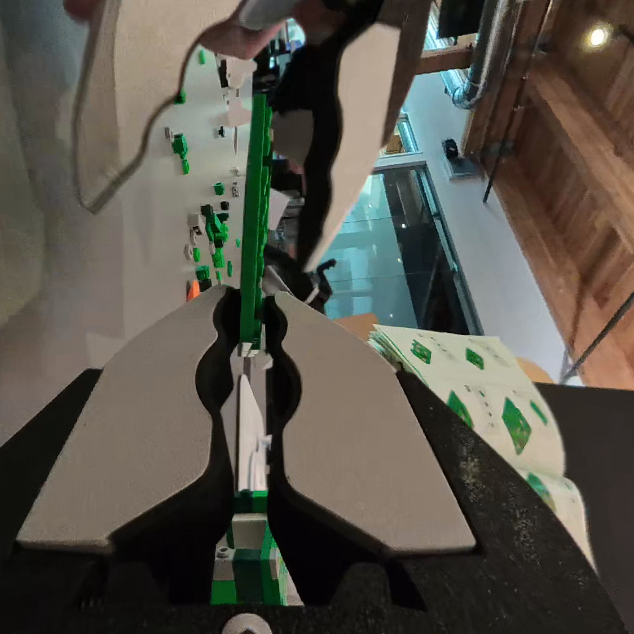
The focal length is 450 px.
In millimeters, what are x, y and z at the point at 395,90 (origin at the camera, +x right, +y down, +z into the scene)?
(27, -84, 178)

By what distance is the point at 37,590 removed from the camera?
0.05 meters

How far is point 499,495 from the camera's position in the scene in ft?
0.24

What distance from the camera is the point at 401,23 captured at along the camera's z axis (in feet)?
0.55

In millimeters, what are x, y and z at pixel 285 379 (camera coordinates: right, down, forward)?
(-8, 13, 94)

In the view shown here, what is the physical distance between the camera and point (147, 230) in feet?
0.78

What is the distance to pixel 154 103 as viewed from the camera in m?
0.12

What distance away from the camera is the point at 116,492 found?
0.212ft

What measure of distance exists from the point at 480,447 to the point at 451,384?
0.43 m

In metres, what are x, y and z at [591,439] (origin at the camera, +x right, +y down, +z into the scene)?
(0.300, 0.141, 0.562)

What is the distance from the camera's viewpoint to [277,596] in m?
0.16

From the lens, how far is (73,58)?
169 millimetres

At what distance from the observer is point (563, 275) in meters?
4.85
